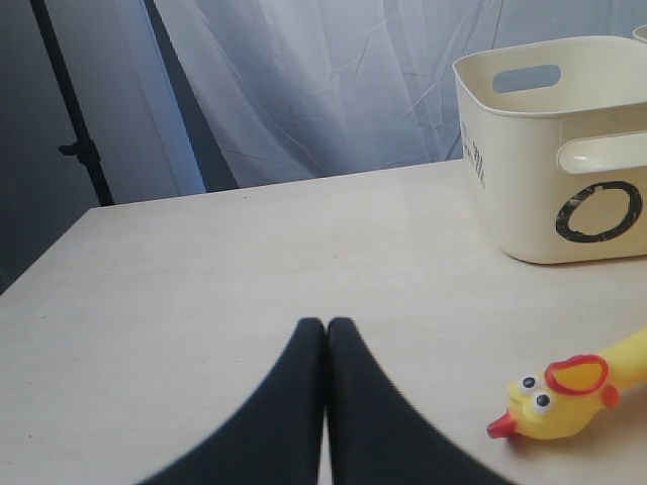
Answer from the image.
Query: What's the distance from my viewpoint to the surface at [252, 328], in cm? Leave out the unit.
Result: 43.9
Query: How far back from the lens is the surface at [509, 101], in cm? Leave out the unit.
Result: 60.2
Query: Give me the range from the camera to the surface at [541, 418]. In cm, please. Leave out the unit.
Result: 27.6
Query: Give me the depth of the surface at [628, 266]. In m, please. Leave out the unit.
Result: 0.426
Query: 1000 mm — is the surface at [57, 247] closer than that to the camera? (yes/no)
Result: yes
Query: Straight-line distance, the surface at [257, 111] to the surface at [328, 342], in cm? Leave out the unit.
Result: 85.7
